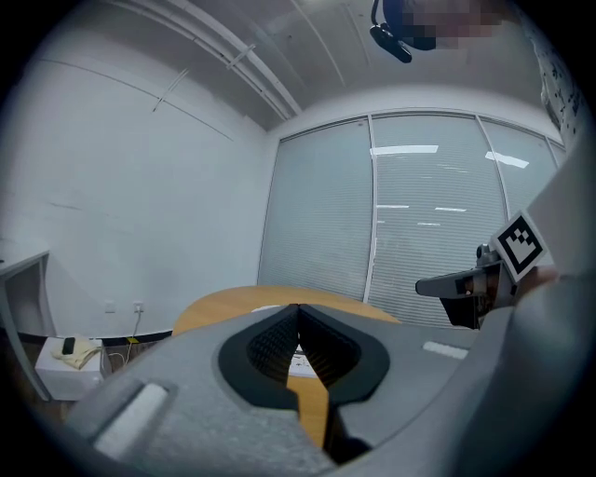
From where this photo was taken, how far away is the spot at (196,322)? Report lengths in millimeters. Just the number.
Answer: 384
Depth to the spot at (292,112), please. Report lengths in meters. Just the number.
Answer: 1.532
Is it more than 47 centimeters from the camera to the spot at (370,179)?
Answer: yes
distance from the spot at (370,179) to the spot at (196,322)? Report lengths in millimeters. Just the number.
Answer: 1367
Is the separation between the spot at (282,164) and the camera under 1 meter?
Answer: no
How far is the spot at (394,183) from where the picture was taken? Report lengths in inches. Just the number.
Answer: 35.6
